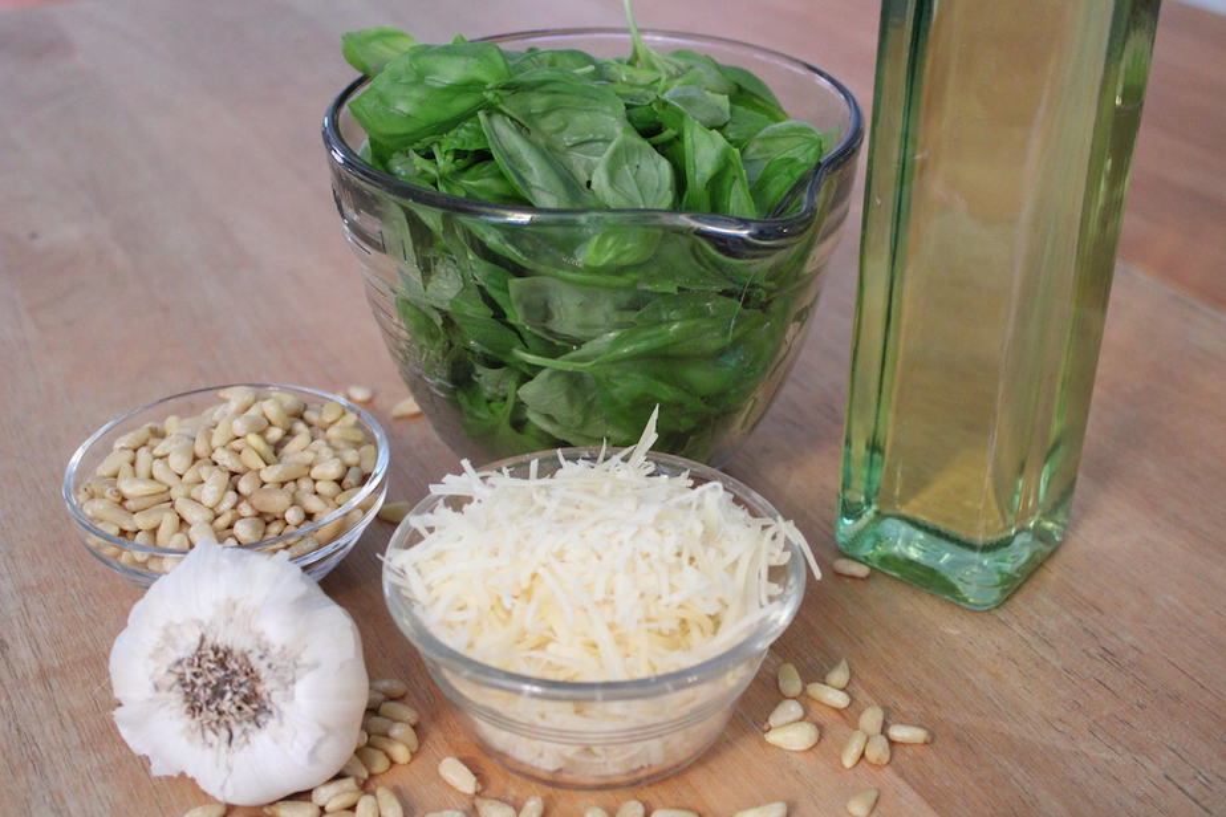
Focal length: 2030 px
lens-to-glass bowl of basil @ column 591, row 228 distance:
0.502 meters
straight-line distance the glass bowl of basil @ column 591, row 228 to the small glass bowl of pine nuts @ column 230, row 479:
0.132 meters
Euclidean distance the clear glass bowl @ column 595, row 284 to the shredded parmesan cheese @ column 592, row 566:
0.074 meters
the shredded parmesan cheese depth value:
0.488 meters
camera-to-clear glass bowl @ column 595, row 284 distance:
0.513 meters
